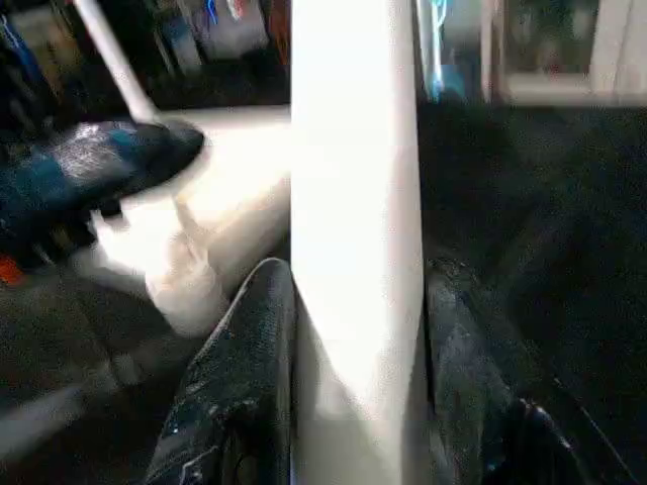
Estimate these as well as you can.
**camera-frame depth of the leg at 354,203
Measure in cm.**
9.5 centimetres

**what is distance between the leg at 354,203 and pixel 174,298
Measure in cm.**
29.2 centimetres

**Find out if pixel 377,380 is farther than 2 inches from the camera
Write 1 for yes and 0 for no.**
1

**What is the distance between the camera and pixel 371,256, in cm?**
9.2 centimetres

